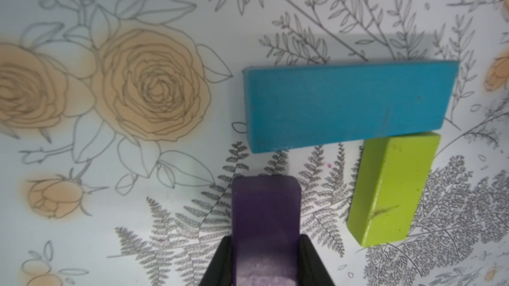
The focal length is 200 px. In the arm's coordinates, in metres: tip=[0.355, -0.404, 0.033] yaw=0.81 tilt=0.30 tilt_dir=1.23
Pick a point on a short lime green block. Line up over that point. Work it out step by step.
Short lime green block: at (396, 158)
Where the gripper would land: (261, 244)
Offset right in the image ~ 0.062 m
Offset up in the image ~ 0.037 m
Image right, in the arm's axes = (cos(yaw), sin(yaw)) = (cos(0.81), sin(0.81)) = (0.689, 0.724)
Image up, in the arm's axes = (-sin(yaw), cos(yaw)) = (-0.724, 0.689)
Move = offset right * image right + offset up * image up = 0.062 * (0.689, 0.724) + 0.037 * (-0.724, 0.689) = (0.016, 0.070) m
Goal = tip + move = (0.355, -0.404) + (0.016, 0.070) = (0.371, -0.334) m
Distance to move = sqrt(0.016**2 + 0.070**2) = 0.072 m
Lined up to begin with (within 0.02 m)? 0.072 >= 0.02, so no
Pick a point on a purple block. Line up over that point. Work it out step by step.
Purple block: at (266, 197)
Where the gripper would land: (261, 244)
Offset right in the image ~ 0.001 m
Offset up in the image ~ 0.028 m
Image right, in the arm's axes = (cos(yaw), sin(yaw)) = (cos(0.81), sin(0.81)) = (0.689, 0.724)
Image up, in the arm's axes = (-sin(yaw), cos(yaw)) = (-0.724, 0.689)
Move = offset right * image right + offset up * image up = 0.001 * (0.689, 0.724) + 0.028 * (-0.724, 0.689) = (-0.020, 0.020) m
Goal = tip + move = (0.355, -0.404) + (-0.020, 0.020) = (0.335, -0.384) m
Distance to move = sqrt((-0.020)**2 + 0.020**2) = 0.028 m
Lined up to begin with (within 0.02 m)? 0.028 >= 0.02, so no
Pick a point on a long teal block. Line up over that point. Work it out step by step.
Long teal block: at (320, 104)
Where the gripper would land: (261, 244)
Offset right in the image ~ 0.022 m
Offset up in the image ~ 0.062 m
Image right, in the arm's axes = (cos(yaw), sin(yaw)) = (cos(0.81), sin(0.81)) = (0.689, 0.724)
Image up, in the arm's axes = (-sin(yaw), cos(yaw)) = (-0.724, 0.689)
Move = offset right * image right + offset up * image up = 0.022 * (0.689, 0.724) + 0.062 * (-0.724, 0.689) = (-0.030, 0.059) m
Goal = tip + move = (0.355, -0.404) + (-0.030, 0.059) = (0.325, -0.345) m
Distance to move = sqrt((-0.030)**2 + 0.059**2) = 0.066 m
Lined up to begin with (within 0.02 m)? 0.066 >= 0.02, so no
